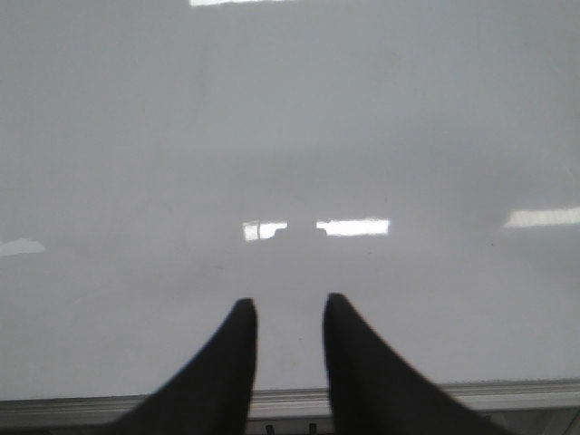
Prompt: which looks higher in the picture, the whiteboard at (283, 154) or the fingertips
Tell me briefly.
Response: In the picture, the whiteboard at (283, 154) appears higher than the fingertips.

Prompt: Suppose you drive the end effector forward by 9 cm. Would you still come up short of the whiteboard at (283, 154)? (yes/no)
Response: Yes

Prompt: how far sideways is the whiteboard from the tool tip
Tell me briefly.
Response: Just about 0.5 cm to the left.

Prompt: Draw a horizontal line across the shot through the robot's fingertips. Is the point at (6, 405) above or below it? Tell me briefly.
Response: The point at (6, 405) appears below the robot's fingertips in the shot.

